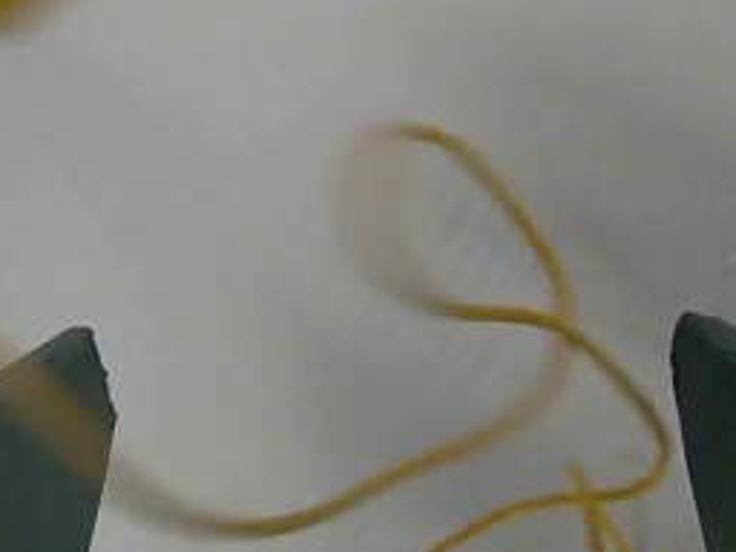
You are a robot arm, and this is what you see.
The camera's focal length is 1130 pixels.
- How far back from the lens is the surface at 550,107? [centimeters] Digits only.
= 21.2
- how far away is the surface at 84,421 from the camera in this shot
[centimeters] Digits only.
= 13.9
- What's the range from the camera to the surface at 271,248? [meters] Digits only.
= 0.231
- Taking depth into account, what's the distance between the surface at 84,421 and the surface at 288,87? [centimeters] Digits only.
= 11.3
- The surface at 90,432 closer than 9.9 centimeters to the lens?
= no
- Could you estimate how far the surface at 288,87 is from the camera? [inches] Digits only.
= 9.3
